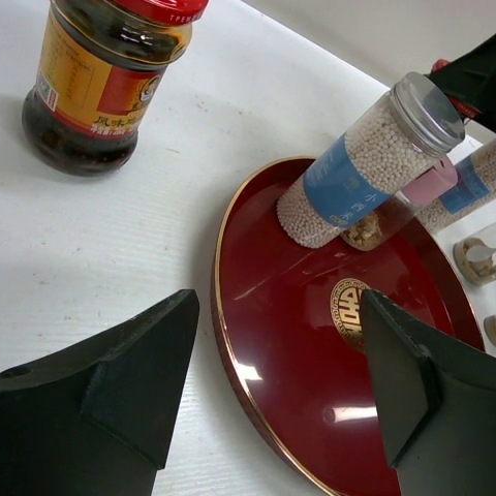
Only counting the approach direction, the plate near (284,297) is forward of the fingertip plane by 9.1 cm.
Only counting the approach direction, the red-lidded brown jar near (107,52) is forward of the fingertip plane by 10.8 cm.
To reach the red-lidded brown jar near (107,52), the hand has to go left.
